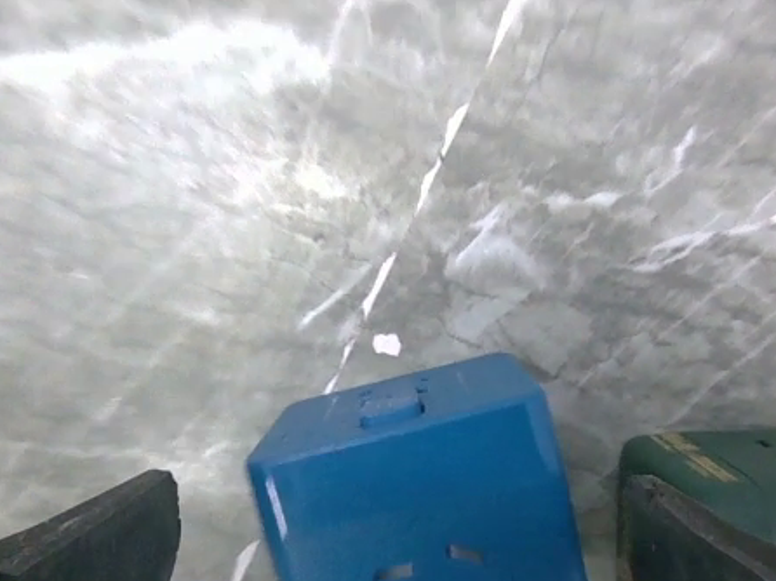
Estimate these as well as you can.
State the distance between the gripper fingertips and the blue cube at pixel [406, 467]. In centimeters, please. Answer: about 1.2 centimetres
